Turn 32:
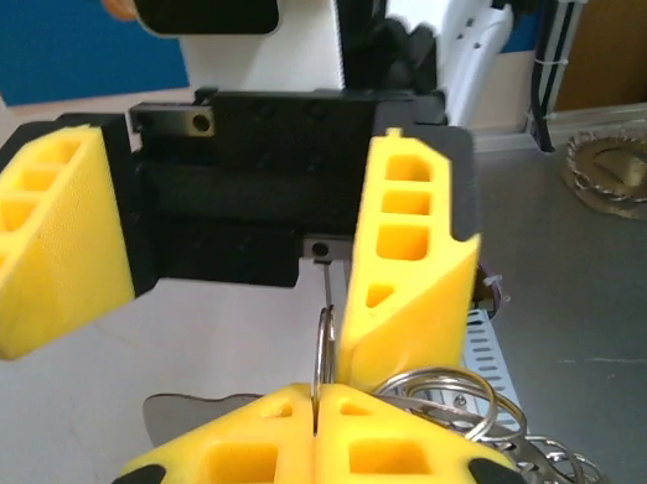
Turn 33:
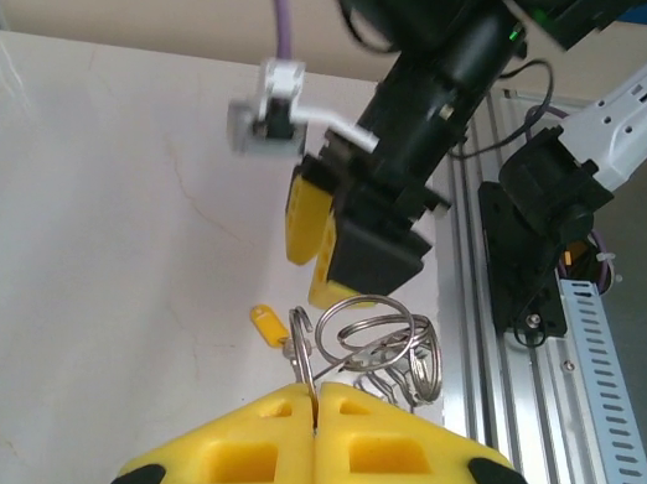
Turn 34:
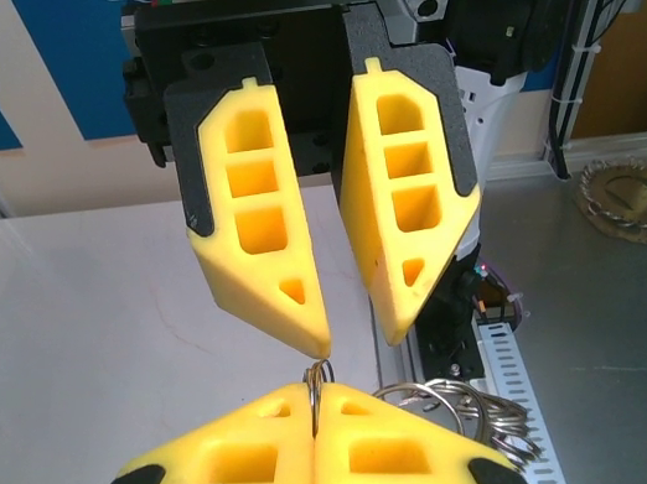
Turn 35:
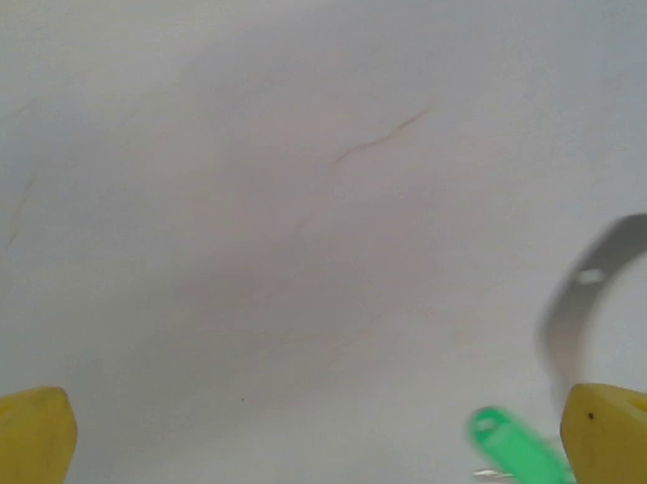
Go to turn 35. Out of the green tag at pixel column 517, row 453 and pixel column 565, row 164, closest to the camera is the green tag at pixel column 517, row 453.
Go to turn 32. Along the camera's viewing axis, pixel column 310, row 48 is 5.5 in out.
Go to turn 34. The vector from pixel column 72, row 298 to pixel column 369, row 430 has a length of 30.5 in.
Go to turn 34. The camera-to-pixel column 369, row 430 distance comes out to 2.9 in.
